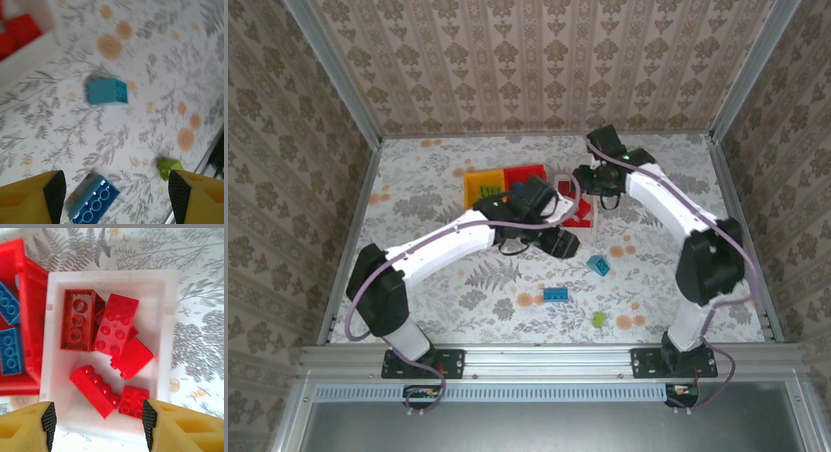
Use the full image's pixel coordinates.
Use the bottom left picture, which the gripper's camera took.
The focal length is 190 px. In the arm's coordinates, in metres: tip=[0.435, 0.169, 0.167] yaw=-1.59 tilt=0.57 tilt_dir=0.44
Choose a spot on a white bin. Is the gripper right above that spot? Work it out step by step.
White bin: at (107, 276)
Spot straight below the gripper: (126, 377)
Error right in the picture: about -0.009 m
Error up in the picture: about 0.098 m
Picture right, in the arm's axes = (cos(yaw), sin(yaw)) = (cos(-1.59), sin(-1.59)) = (-0.019, -1.000)
Picture up, in the arm's axes = (-sin(yaw), cos(yaw)) = (1.000, -0.019)
Move = error right * picture right + error up * picture up = -0.009 * (-0.019, -1.000) + 0.098 * (1.000, -0.019) = (0.098, 0.007) m
New position = tip + move = (0.435, 0.169) + (0.098, 0.007) = (0.533, 0.176) m
Distance to move = sqrt(0.098^2 + 0.007^2) = 0.098 m
Lined up (within 0.02 m)? 0.098 >= 0.02, so no
